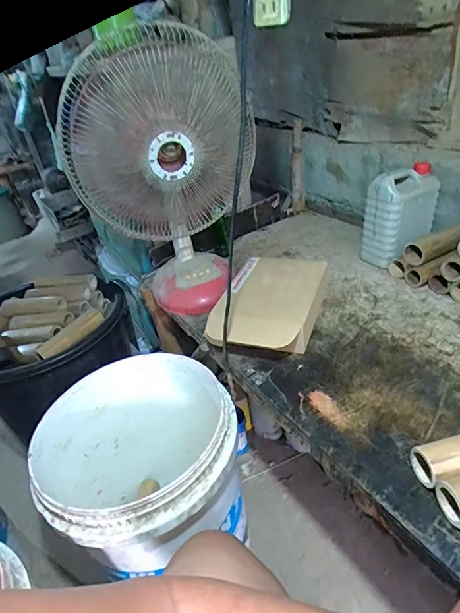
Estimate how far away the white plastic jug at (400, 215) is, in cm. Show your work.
Opposite edges: (401, 169), (387, 269)
Physical size ≈ 26.0 cm
Size in pixels = √((401 − 387)² + (269 − 169)²) = 101 px
Focal length ≈ 410 px
Depth = focal length × physical size / size in pixels = 410 × 26.0 / 101 = 105.5 cm
